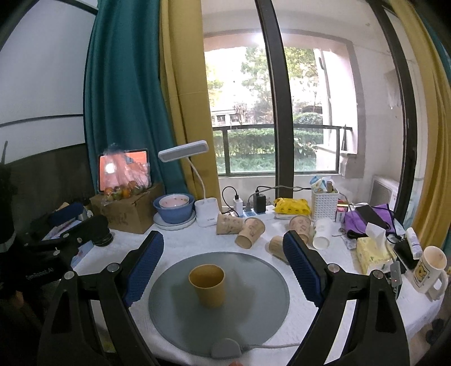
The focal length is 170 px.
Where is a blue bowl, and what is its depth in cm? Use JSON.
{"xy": [173, 210], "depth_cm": 59.0}
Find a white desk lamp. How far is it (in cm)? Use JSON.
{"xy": [183, 151], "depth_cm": 49.1}
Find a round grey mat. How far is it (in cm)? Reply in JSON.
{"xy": [254, 310], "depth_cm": 27.8}
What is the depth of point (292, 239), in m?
0.101
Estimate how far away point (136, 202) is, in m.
0.545
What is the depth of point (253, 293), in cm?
32.3
